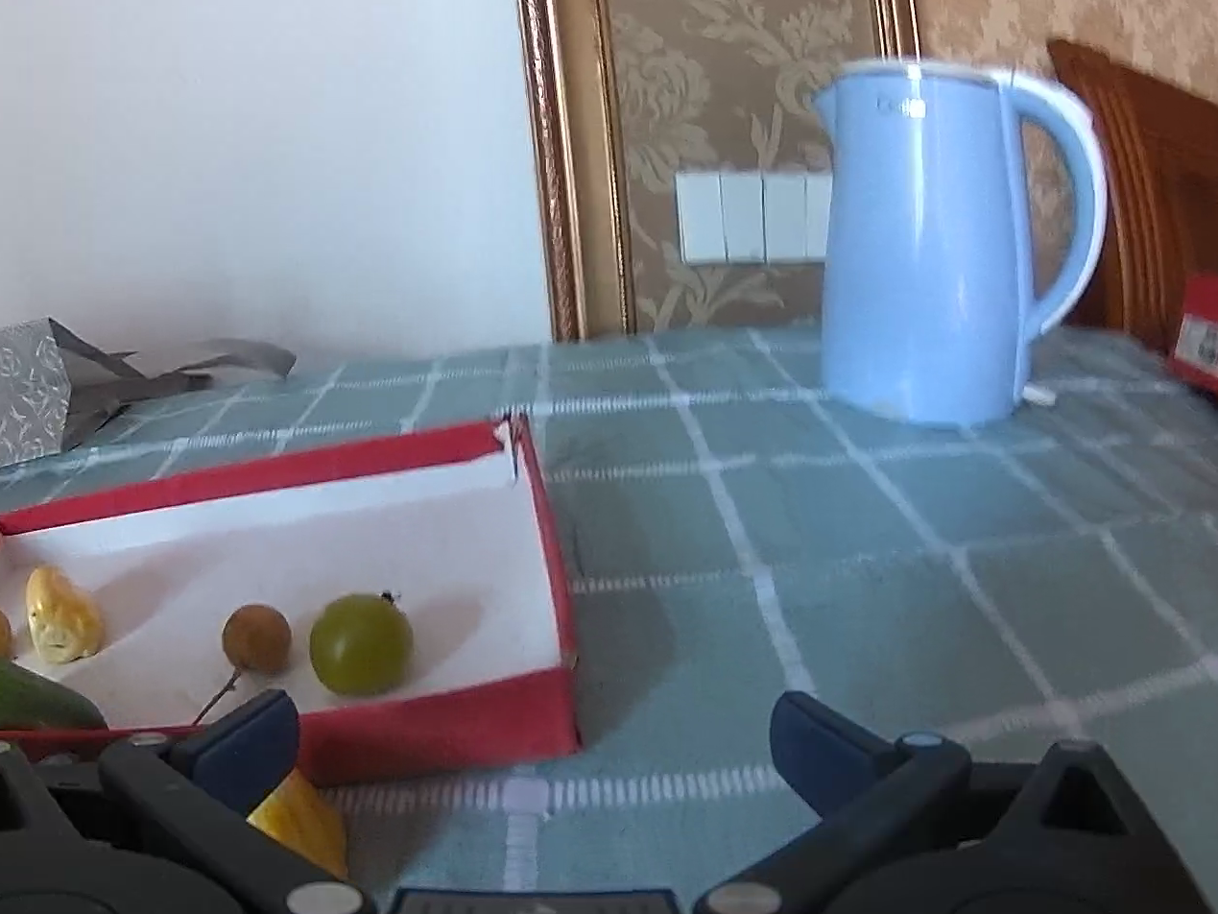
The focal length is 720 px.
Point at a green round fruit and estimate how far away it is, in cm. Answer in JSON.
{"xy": [361, 639], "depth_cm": 22.5}
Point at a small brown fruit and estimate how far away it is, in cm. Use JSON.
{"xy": [254, 639], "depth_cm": 24.3}
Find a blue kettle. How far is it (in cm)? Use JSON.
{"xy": [931, 310], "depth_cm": 38.4}
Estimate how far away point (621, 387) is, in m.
0.505
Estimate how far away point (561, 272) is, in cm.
66.3
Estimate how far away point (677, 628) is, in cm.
26.1
